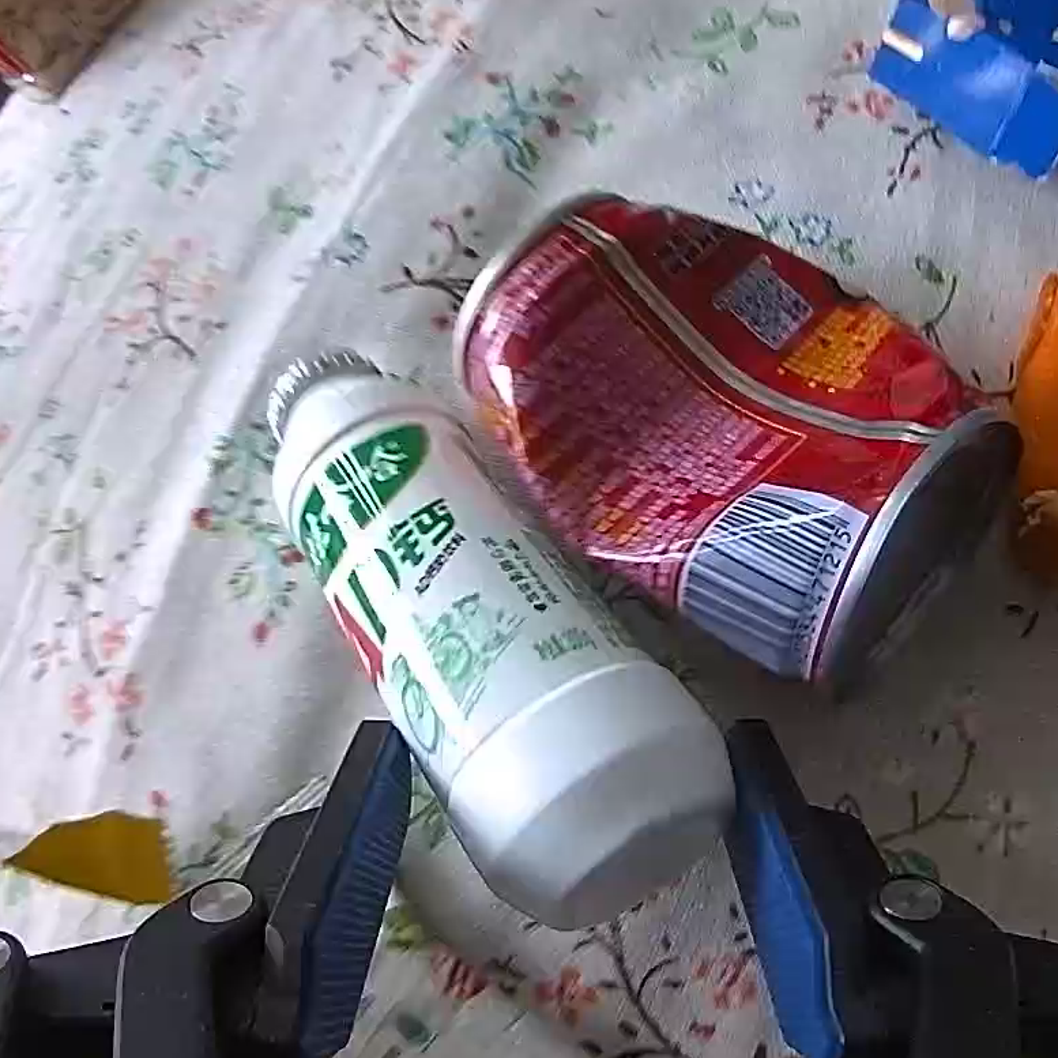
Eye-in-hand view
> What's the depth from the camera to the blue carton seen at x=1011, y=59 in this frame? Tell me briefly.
Its depth is about 13 cm.
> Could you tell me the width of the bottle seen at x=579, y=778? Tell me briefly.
3 cm or so.
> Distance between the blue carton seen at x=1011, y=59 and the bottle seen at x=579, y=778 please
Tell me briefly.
Estimated: 15 cm.
